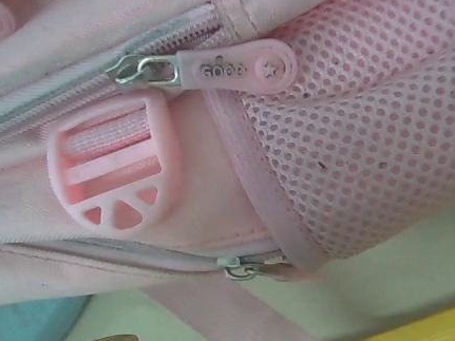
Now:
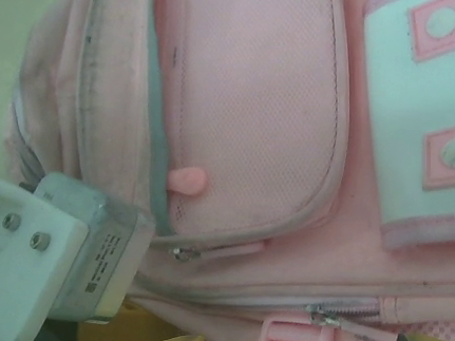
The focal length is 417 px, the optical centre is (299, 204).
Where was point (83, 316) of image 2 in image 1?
moved
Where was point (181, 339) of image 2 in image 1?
on the gripper
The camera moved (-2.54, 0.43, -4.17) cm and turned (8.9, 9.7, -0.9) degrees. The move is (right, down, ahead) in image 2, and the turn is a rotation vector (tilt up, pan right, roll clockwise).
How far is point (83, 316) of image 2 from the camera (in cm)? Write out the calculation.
Same point in image 1: it moved, so can't triangulate
Depth ≈ 13.6 cm
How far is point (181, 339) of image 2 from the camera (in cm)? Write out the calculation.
Same point in image 1: it moves with the camera, so can't triangulate
Depth ≈ 8.8 cm
